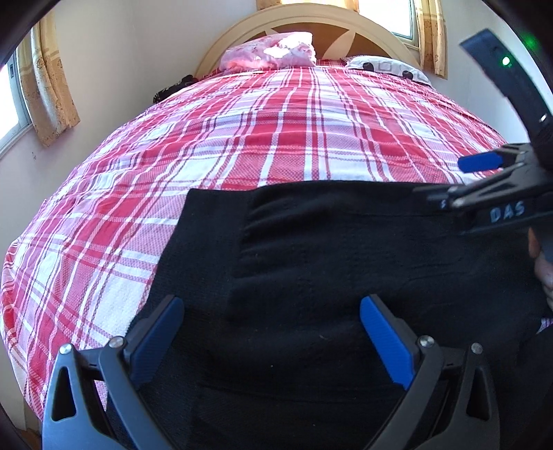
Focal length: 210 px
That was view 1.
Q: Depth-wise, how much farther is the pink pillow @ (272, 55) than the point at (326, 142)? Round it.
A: Approximately 57 centimeters.
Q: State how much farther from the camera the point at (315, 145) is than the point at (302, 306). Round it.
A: 12 centimeters more distance.
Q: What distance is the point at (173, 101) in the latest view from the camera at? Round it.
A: The camera is 56 centimeters from the point at (173, 101) in the latest view.
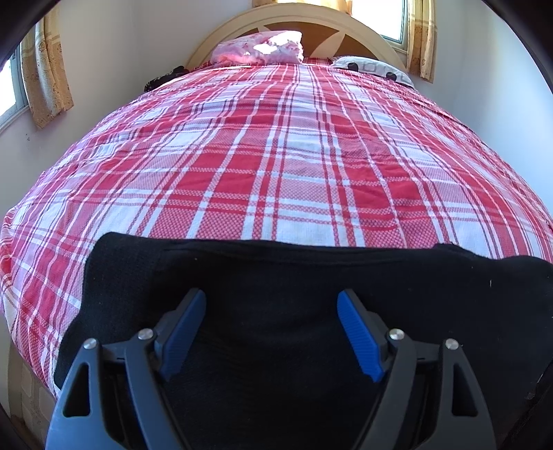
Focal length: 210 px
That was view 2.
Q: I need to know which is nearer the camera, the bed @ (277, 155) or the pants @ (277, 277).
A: The pants are closer to the camera.
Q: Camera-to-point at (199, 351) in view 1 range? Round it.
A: 9 centimeters or so.
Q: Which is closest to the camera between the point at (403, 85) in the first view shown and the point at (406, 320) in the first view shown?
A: That's the point at (406, 320) in the first view shown.
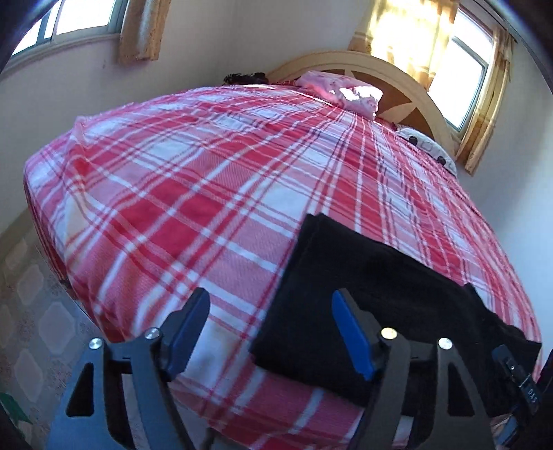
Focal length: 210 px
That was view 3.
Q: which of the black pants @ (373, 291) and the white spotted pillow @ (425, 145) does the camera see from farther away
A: The white spotted pillow is the more distant one.
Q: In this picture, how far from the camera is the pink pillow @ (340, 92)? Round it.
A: I'd estimate 100 centimeters.
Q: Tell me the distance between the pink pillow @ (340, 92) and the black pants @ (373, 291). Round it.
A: Just about 129 centimeters.
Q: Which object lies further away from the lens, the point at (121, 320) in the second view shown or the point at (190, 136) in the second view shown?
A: The point at (190, 136) in the second view shown is more distant.
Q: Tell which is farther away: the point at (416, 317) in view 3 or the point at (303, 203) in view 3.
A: Looks like the point at (303, 203) in view 3.
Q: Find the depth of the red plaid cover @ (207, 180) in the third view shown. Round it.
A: Depth: 20 centimeters.
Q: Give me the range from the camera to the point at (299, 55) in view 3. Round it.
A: It's about 126 centimeters away.
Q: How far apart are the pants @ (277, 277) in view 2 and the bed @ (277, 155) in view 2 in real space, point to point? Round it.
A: roughly 15 centimeters
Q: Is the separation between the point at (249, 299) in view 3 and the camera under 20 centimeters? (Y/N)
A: Y
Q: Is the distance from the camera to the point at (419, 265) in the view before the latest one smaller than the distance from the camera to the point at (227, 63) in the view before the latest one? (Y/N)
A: Y
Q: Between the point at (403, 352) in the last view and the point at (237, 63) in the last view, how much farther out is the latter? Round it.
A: Roughly 137 centimeters.
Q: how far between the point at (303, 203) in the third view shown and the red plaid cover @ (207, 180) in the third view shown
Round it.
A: The distance is about 10 centimeters.
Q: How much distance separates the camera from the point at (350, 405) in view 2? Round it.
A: I'd say 8 centimeters.
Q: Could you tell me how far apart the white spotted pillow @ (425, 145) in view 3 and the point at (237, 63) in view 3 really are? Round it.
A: Around 169 centimeters.
